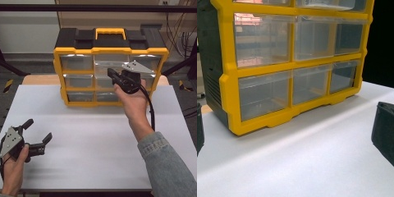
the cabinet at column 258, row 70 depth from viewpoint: 11.5 in
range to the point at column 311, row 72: 14.9 in
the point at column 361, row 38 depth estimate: 19.3 in
